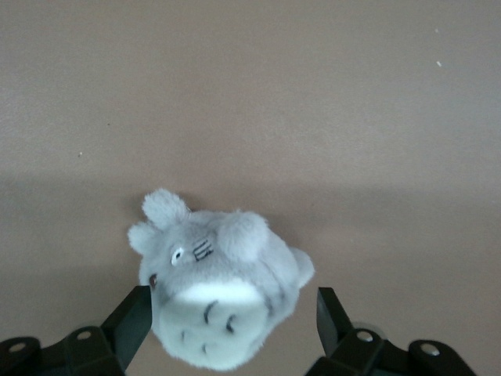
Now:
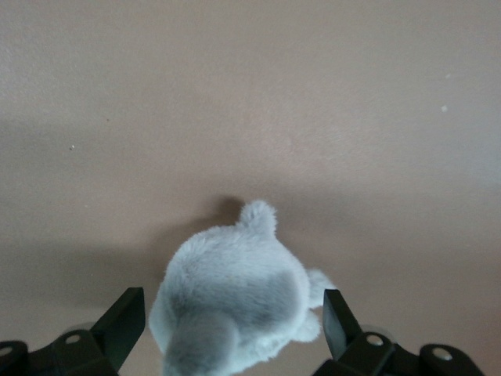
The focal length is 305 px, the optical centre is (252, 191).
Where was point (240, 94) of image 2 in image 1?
[228, 81]
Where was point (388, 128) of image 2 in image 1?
[383, 91]
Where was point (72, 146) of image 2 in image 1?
[80, 152]
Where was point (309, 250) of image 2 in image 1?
[322, 224]
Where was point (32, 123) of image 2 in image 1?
[43, 136]
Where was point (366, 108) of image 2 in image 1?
[356, 75]
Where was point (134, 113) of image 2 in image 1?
[132, 114]
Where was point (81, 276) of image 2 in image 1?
[105, 273]
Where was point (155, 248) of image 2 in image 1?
hidden
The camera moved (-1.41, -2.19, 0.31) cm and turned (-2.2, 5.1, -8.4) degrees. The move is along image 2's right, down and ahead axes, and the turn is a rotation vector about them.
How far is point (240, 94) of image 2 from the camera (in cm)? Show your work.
In image 1: (228, 81)
Lens distortion: small
With the camera's turn undone = (228, 81) rotated by (2.2, -5.1, 8.4) degrees = (218, 62)
Shift in y = 62 − 94 = -32 px
Pixels from centre = 62 − 191 = -129 px
Depth = (focal length × move down − pixels from centre × move ahead) / shift = (305 × (-2.19) − (-129) × 0.31) / (-32) = (-667.95 − (-39.99)) / (-32) = -627.96 / (-32) = 19.6 cm
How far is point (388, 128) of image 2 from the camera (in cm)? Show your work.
In image 1: (383, 91)
Lens distortion: small
With the camera's turn undone = (383, 91) rotated by (2.2, -5.1, 8.4) degrees = (367, 100)
Shift in y = 100 − 128 = -28 px
Pixels from centre = 100 − 191 = -91 px
Depth = (focal length × move down − pixels from centre × move ahead) / shift = (305 × (-2.19) − (-91) × 0.31) / (-28) = (-667.95 − (-28.21)) / (-28) = -639.74 / (-28) = 22.8 cm
